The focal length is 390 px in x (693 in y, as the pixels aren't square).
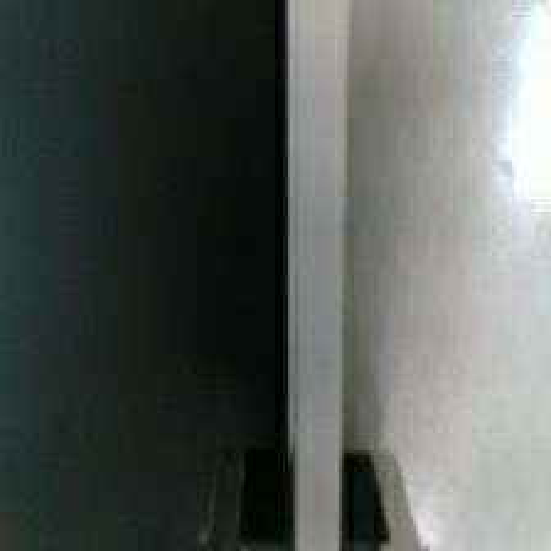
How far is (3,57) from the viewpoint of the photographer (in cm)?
9.6

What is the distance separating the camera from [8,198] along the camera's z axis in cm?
10.1

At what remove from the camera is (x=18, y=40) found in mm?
96

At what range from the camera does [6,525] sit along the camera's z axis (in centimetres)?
11.3
